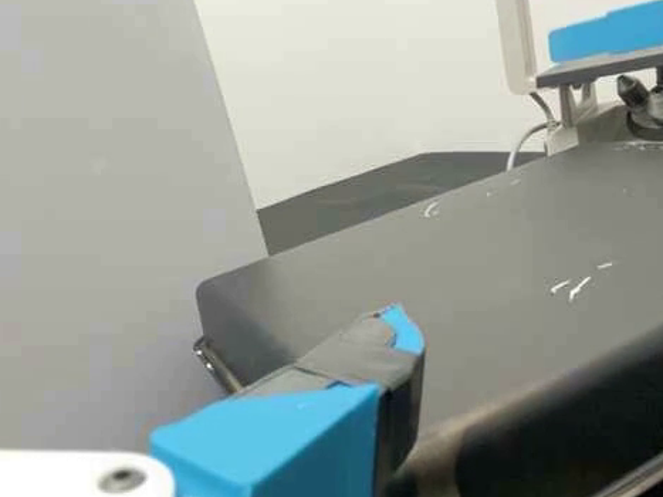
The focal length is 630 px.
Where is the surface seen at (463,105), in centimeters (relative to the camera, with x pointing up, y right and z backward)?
(27.5, 25.4, -124.0)

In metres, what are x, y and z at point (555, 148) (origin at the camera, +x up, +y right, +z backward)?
(0.097, 0.218, -0.630)

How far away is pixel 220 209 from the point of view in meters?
0.460

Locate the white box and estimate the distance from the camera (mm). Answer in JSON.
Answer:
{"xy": [33, 169], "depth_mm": 396}

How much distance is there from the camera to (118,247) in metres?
0.425

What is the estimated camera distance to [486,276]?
32.2 centimetres

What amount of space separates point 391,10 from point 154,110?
38.14 inches

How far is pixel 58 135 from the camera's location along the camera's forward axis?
402 millimetres

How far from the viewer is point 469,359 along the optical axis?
0.808 ft

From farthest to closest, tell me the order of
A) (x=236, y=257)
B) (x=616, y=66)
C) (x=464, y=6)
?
1. (x=464, y=6)
2. (x=616, y=66)
3. (x=236, y=257)

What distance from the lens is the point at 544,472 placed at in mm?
214

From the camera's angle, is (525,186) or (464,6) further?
(464,6)

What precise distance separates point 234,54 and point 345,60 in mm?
233

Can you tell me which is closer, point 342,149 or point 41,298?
point 41,298

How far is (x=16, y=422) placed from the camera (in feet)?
1.324

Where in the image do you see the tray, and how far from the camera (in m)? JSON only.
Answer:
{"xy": [572, 296], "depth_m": 0.279}

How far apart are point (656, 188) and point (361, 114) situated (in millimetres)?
950

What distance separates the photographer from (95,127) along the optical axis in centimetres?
41.2

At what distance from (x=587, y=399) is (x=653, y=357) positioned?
0.110 ft
